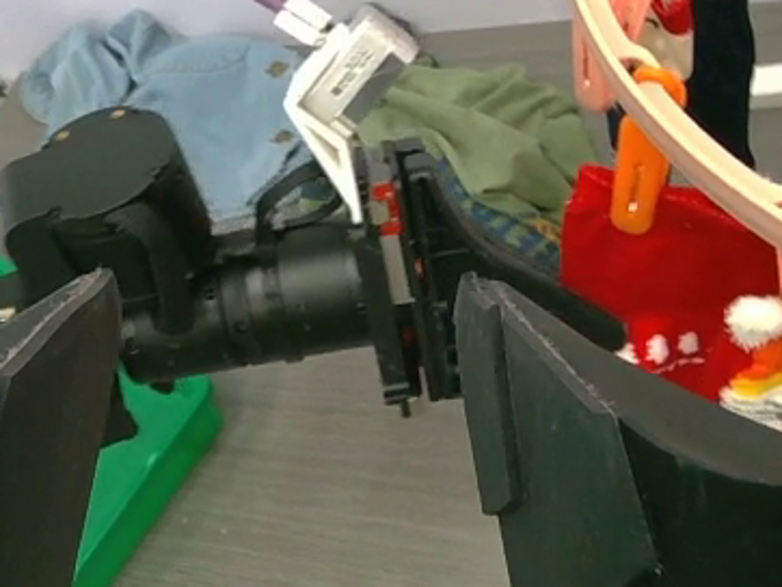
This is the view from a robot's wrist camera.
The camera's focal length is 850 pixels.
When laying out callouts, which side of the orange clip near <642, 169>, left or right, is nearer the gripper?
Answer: Left.
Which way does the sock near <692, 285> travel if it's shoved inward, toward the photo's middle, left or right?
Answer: Left.
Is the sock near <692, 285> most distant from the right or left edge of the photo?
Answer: Left.
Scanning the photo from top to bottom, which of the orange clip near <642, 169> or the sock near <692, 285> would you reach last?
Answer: The sock.
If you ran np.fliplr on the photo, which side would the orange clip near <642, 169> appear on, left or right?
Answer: Left.
